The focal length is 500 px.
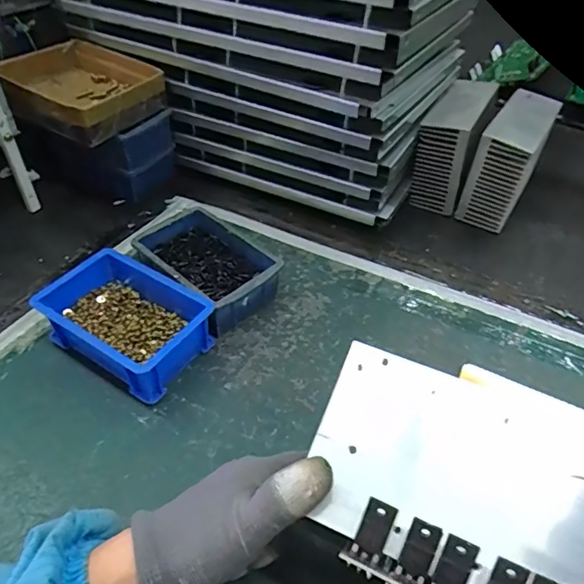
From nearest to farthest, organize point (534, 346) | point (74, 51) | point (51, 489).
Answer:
point (51, 489)
point (534, 346)
point (74, 51)

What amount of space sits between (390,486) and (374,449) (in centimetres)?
2.0

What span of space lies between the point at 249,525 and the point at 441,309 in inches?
14.00

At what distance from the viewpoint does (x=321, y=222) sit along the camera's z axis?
651 millimetres

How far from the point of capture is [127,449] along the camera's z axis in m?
0.41

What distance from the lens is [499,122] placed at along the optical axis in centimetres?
59.0

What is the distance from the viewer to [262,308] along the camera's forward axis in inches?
20.84

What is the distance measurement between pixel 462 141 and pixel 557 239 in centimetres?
17.8

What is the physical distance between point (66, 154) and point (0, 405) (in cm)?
34.1

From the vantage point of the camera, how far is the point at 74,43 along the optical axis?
2.268ft

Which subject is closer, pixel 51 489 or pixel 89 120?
pixel 51 489

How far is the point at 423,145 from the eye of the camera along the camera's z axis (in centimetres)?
62.4

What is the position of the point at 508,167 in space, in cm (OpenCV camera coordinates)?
(25.5, -14.6, 58.9)

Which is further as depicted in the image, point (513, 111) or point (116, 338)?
point (513, 111)

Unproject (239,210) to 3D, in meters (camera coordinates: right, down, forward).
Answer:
(-0.071, -0.109, 0.669)

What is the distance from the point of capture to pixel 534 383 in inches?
18.59

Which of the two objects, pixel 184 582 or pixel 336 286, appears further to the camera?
pixel 336 286

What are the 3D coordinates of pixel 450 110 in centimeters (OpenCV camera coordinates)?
(20.8, -23.8, 65.5)

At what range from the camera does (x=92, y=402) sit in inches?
17.59

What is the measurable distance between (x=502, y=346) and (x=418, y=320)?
0.285ft

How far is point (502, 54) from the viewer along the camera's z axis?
1.06m

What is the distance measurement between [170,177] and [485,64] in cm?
71.2

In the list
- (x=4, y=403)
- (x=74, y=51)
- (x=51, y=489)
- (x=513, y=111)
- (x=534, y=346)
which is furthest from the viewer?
(x=74, y=51)
